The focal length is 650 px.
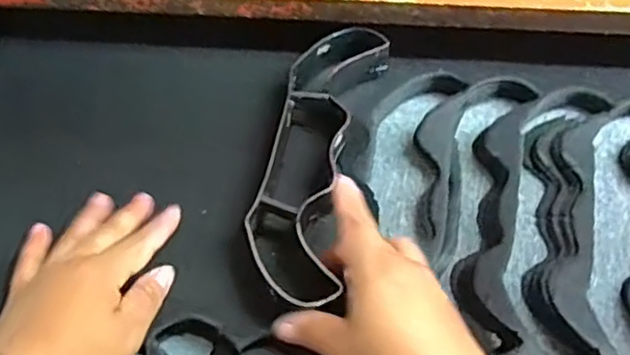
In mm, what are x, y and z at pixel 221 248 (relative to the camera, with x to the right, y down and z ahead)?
(-65, 50, 456)

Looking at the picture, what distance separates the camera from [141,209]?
1.482 ft

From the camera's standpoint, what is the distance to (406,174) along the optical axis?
512mm

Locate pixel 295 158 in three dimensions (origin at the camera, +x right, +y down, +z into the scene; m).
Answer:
(-0.014, -0.014, 0.493)

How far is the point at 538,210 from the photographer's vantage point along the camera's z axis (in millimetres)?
490

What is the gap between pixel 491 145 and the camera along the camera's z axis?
0.497 meters

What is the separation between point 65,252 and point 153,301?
0.207 ft

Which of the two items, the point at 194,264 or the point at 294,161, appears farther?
the point at 294,161

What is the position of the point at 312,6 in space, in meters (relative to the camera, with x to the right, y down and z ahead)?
(-0.002, -0.130, 0.498)

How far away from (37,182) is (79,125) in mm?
58

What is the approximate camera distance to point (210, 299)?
42.9 centimetres

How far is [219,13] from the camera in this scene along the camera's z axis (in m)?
0.512

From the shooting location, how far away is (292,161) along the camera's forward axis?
0.491 metres

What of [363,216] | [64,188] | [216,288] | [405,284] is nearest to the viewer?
[405,284]

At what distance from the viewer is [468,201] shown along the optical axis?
0.495 m

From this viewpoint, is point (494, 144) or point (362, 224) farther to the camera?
point (494, 144)

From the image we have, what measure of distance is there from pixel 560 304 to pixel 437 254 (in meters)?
0.086

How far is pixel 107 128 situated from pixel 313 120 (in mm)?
163

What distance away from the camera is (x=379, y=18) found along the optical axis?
505mm

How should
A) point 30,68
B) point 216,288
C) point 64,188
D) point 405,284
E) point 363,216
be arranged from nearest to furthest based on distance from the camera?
1. point 405,284
2. point 363,216
3. point 216,288
4. point 64,188
5. point 30,68

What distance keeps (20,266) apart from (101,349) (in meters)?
0.100

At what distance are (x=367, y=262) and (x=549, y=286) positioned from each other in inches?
5.65

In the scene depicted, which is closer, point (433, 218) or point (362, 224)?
point (362, 224)
